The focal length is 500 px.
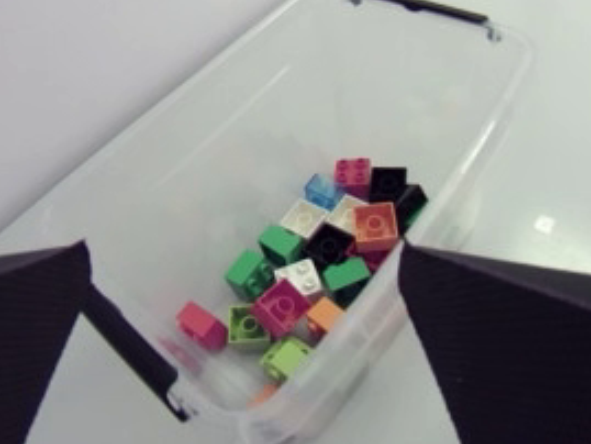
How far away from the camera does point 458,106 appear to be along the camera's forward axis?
1.145ft

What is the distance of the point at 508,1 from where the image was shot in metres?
0.583

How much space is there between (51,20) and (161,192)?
0.934ft

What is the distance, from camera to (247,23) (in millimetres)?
657

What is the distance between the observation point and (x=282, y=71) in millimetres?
359

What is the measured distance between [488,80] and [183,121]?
0.686 feet

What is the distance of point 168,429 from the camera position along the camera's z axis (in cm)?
35.6

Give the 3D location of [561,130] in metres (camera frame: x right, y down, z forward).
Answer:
(0.269, -0.079, 0.445)

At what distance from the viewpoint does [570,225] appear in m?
0.387

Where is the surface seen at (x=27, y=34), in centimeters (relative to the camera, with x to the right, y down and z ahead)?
(-27.8, -18.7, 43.6)

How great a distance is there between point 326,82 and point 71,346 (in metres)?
0.324

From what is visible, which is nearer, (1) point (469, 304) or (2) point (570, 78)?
(1) point (469, 304)

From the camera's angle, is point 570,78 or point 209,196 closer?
point 209,196

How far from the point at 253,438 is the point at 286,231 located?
0.247m

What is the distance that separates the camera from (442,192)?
22.5cm

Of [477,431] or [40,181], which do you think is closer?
[477,431]

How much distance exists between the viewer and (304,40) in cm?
36.4
